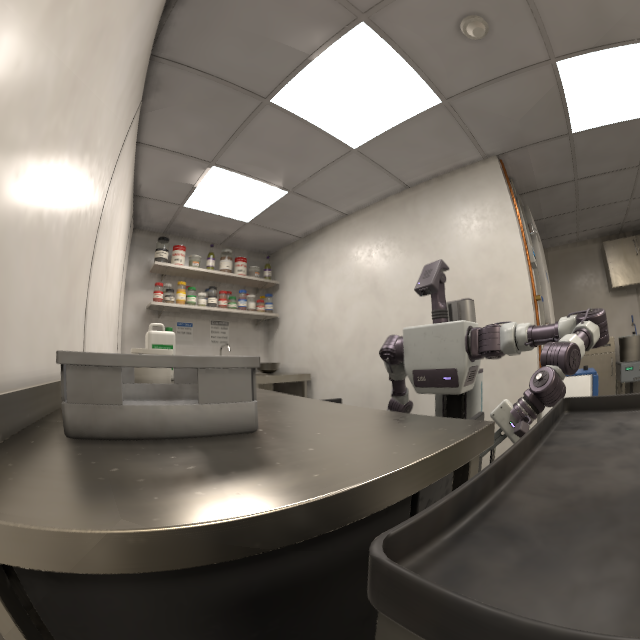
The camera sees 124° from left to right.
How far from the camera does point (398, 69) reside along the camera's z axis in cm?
89.0

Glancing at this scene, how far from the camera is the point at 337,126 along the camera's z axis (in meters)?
1.283

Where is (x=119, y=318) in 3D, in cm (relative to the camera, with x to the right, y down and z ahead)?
(-152.2, -1.1, 187.9)

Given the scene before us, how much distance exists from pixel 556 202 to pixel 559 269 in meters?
1.276

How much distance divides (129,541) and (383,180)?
6.770 feet

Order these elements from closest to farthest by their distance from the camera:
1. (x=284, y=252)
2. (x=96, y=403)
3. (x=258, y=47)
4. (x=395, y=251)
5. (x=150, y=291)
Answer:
1. (x=96, y=403)
2. (x=258, y=47)
3. (x=395, y=251)
4. (x=150, y=291)
5. (x=284, y=252)

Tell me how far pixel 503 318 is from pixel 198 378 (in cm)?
152.2

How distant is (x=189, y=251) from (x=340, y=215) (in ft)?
4.717

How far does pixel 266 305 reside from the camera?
2851 mm

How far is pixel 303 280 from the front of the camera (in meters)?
2.667

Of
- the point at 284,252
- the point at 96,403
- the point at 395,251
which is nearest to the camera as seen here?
the point at 96,403

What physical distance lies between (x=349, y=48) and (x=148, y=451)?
1358mm

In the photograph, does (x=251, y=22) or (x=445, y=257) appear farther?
(x=445, y=257)

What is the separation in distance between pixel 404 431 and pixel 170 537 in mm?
345

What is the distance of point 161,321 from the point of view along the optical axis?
2.309 m

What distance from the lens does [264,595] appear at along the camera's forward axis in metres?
0.249

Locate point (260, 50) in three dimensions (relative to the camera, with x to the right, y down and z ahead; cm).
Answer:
(-23.3, -105.4, 79.3)

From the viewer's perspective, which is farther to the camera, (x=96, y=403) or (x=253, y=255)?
(x=253, y=255)

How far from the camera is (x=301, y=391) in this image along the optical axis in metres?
2.578

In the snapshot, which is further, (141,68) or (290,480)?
(141,68)

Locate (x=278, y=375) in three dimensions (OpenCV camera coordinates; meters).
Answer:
(-0.325, 0.435, 2.264)

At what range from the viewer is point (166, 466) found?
0.823 ft

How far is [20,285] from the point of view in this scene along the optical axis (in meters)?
0.292
